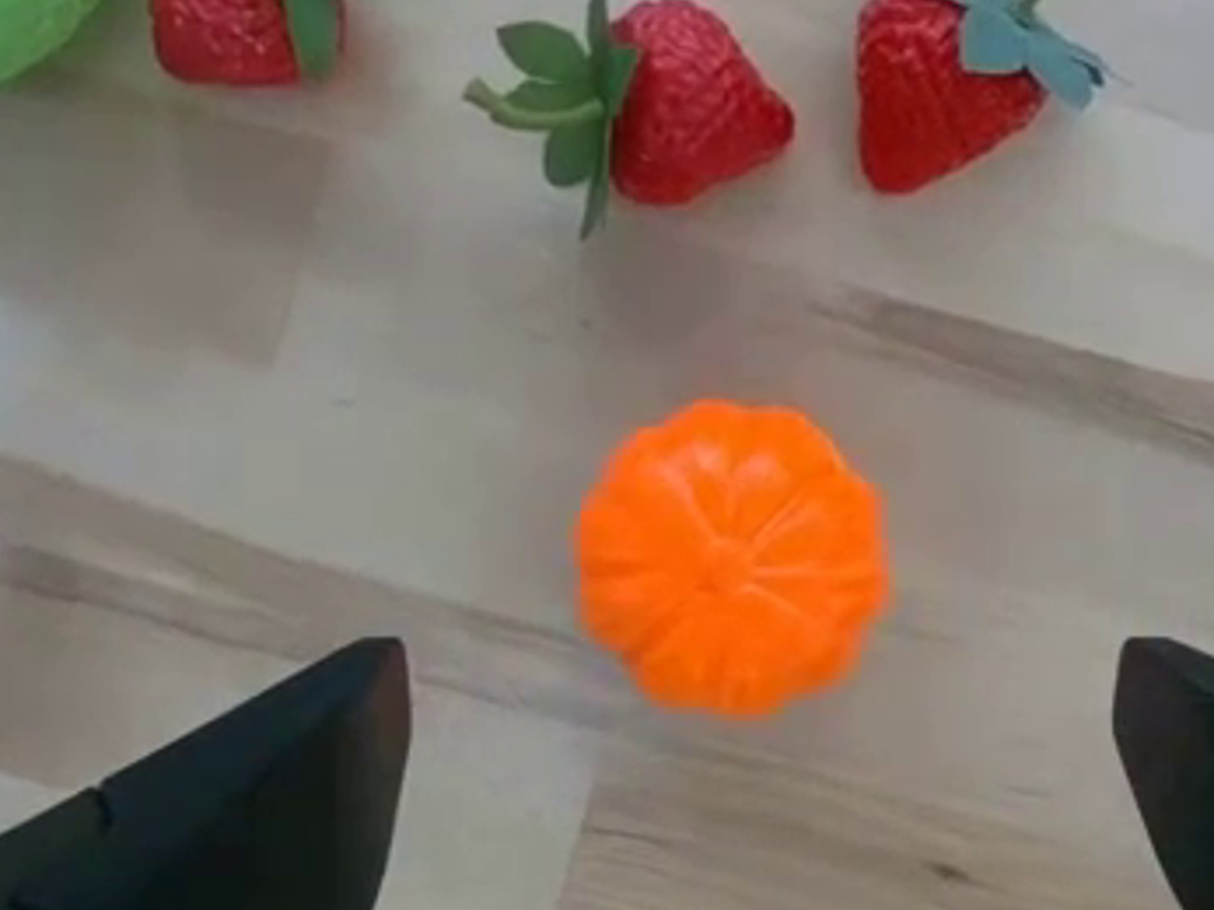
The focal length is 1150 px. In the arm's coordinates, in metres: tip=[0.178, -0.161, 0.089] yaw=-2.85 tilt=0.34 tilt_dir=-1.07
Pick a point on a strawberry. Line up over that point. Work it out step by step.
Strawberry: at (659, 113)
Spot straight below the gripper: (790, 605)
Error right in the picture ≈ -0.021 m
Error up in the picture ≈ 0.077 m
Picture right, in the arm's axes = (cos(yaw), sin(yaw)) = (cos(-2.85), sin(-2.85)) = (-0.958, -0.287)
Picture up, in the arm's axes = (-sin(yaw), cos(yaw)) = (0.287, -0.958)
Move = error right * picture right + error up * picture up = -0.021 * (-0.958, -0.287) + 0.077 * (0.287, -0.958) = (0.042, -0.068) m
New position = tip + move = (0.178, -0.161) + (0.042, -0.068) = (0.220, -0.229) m
Length of the move = sqrt(0.042^2 + (-0.068)^2) = 0.080 m
Lined up to begin with (within 0.02 m)? 0.080 >= 0.02, so no
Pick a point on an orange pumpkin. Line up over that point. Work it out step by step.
Orange pumpkin: at (729, 530)
Spot straight below the gripper: (790, 605)
Error right in the picture ≈ -0.009 m
Error up in the picture ≈ 0.012 m
Picture right, in the arm's axes = (cos(yaw), sin(yaw)) = (cos(-2.85), sin(-2.85)) = (-0.958, -0.287)
Picture up, in the arm's axes = (-sin(yaw), cos(yaw)) = (0.287, -0.958)
Move = error right * picture right + error up * picture up = -0.009 * (-0.958, -0.287) + 0.012 * (0.287, -0.958) = (0.012, -0.009) m
New position = tip + move = (0.178, -0.161) + (0.012, -0.009) = (0.190, -0.170) m
Length of the move = sqrt(0.012^2 + (-0.009)^2) = 0.015 m
Lined up to begin with (within 0.02 m)? 0.015 < 0.02, so yes
